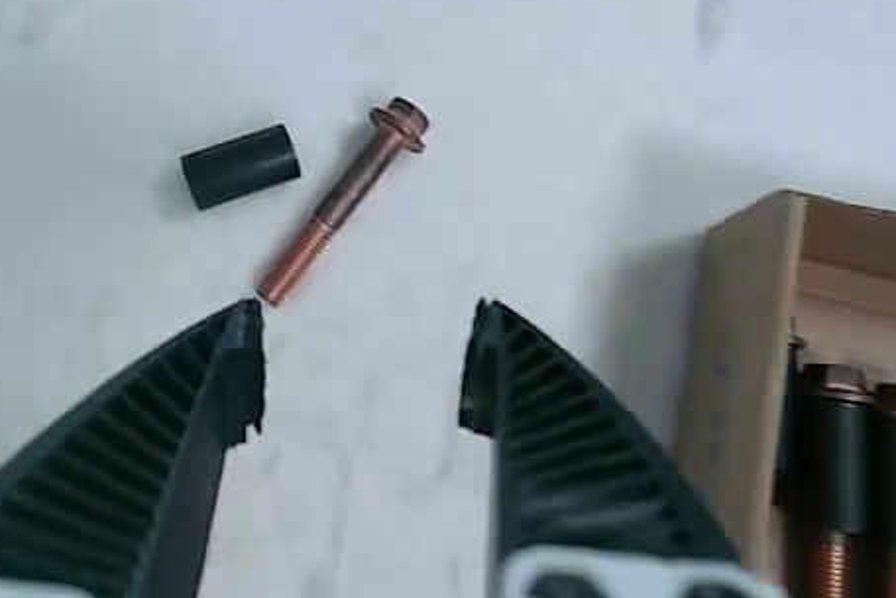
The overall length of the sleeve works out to 3.4 cm.
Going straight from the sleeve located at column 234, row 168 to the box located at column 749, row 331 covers 14.8 cm.
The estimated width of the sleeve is 1.7 cm.
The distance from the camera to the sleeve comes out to 26.6 cm.
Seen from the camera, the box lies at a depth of 22.8 cm.
